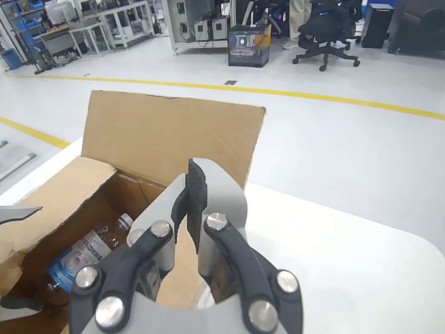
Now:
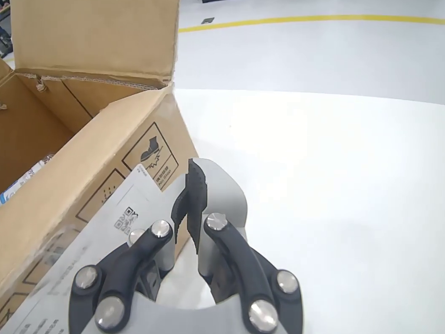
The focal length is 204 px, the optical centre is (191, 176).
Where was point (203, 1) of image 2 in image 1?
[229, 64]
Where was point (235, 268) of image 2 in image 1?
on the gripper
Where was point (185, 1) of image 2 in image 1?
[214, 61]
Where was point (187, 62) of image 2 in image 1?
hidden
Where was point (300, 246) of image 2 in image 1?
hidden
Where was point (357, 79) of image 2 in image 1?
[357, 161]
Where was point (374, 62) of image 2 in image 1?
[374, 148]
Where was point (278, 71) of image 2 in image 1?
[287, 140]
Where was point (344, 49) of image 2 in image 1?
[349, 131]
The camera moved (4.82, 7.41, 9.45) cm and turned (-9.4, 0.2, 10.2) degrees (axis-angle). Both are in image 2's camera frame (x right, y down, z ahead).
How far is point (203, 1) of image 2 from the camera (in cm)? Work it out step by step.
Match in image 1: (229, 64)
Lens distortion: too large to triangulate
Estimated depth ~ 219.8 cm
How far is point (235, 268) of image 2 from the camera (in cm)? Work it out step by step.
Match in image 1: it moves with the camera, so can't triangulate
Estimated depth ~ 7.0 cm
